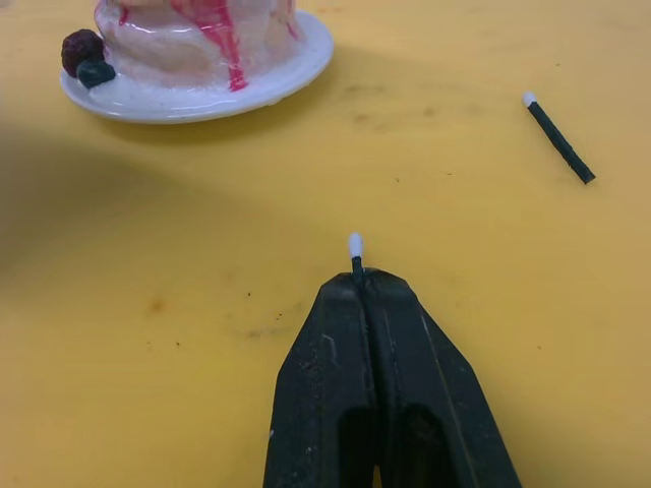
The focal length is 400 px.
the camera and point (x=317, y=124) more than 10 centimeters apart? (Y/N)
Y.
